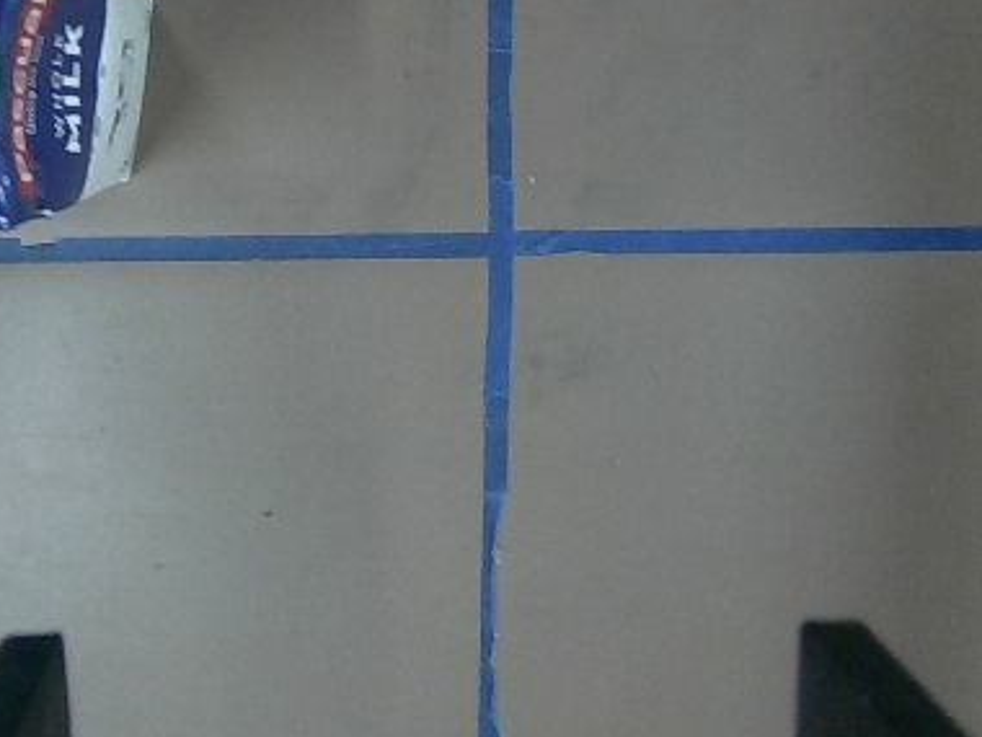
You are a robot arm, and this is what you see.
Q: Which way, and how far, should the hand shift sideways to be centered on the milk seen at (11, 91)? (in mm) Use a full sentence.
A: Centering the tool tip on the milk seen at (11, 91) calls for a sideways translation of 97 mm left.
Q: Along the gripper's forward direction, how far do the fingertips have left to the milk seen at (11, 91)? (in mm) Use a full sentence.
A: To be level with the milk seen at (11, 91), the gripper must still advance 162 mm.
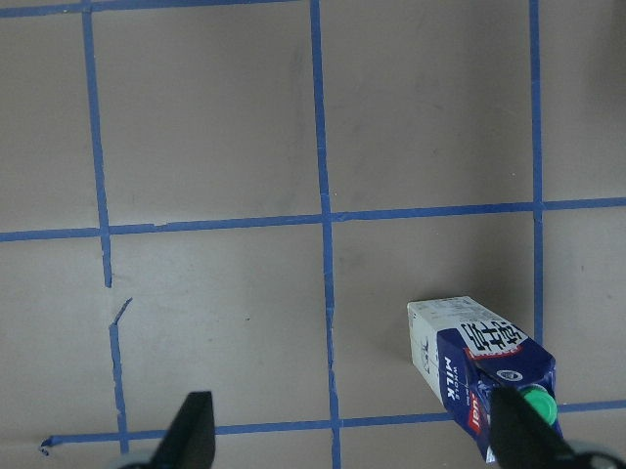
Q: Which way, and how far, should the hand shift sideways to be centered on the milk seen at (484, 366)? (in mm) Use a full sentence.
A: Centering the tool tip on the milk seen at (484, 366) calls for a sideways translation of 118 mm right.
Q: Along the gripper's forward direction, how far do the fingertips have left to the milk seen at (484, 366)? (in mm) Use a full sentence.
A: To be level with the milk seen at (484, 366), the gripper must still advance 185 mm.
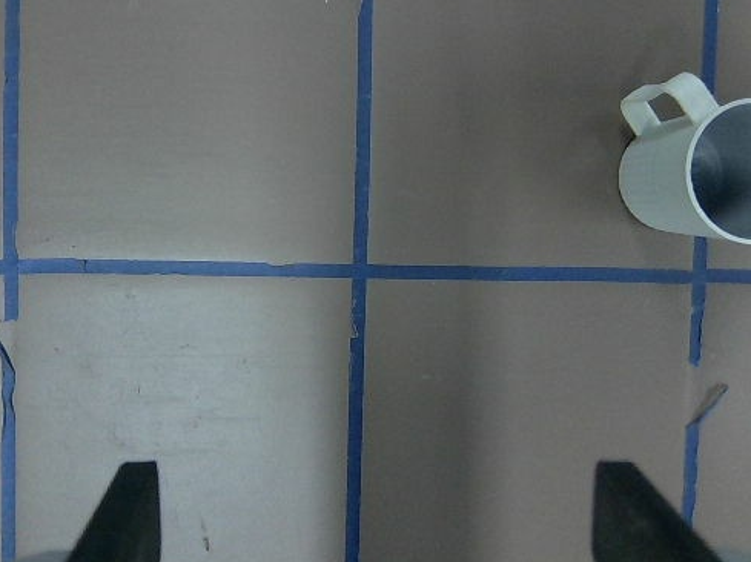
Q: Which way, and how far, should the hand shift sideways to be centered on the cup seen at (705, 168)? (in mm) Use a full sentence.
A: Centering the tool tip on the cup seen at (705, 168) calls for a sideways translation of 259 mm right.
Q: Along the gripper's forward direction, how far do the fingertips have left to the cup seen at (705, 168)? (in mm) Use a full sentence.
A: To be level with the cup seen at (705, 168), the gripper must still advance 351 mm.
